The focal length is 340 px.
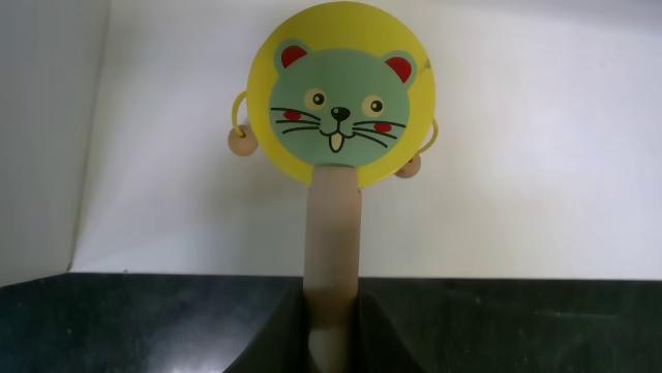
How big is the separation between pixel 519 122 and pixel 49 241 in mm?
214

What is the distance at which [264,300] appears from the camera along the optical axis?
22.7 centimetres

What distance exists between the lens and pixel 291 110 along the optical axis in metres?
0.089

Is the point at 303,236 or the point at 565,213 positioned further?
the point at 565,213

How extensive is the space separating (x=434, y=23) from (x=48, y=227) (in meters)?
0.192

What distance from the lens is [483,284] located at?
0.835 feet

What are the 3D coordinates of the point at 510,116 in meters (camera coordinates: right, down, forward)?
(0.094, -0.038, 0.175)

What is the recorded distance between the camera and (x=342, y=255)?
8.8 cm

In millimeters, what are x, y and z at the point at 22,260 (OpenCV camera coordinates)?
(-100, 23, 110)

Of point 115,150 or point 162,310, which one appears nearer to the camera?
point 115,150

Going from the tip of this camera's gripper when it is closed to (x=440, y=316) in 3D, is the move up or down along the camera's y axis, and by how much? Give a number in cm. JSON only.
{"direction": "down", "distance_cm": 6.1}

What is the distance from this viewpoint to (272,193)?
14.8cm

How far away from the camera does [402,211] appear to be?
15.7cm

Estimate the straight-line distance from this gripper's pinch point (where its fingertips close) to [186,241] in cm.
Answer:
7.2

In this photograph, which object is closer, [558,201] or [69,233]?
[69,233]

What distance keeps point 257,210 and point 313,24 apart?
8.2 centimetres

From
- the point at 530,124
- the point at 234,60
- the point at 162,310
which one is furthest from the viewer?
the point at 162,310

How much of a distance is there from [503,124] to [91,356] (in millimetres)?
272

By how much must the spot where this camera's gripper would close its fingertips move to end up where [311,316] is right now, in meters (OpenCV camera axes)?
(-0.005, 0.001, -0.016)

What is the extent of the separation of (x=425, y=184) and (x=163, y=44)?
135 mm

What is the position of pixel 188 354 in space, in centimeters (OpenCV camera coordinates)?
(-8.9, 10.5, 21.4)

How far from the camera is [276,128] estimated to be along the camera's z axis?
90 mm

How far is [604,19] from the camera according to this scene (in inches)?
7.62

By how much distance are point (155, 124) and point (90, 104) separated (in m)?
0.027

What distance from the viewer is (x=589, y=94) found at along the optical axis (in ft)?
0.608

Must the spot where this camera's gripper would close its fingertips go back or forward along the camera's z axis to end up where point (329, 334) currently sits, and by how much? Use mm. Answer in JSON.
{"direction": "back", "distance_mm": 18}

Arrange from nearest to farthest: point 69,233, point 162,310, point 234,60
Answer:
point 69,233 < point 234,60 < point 162,310
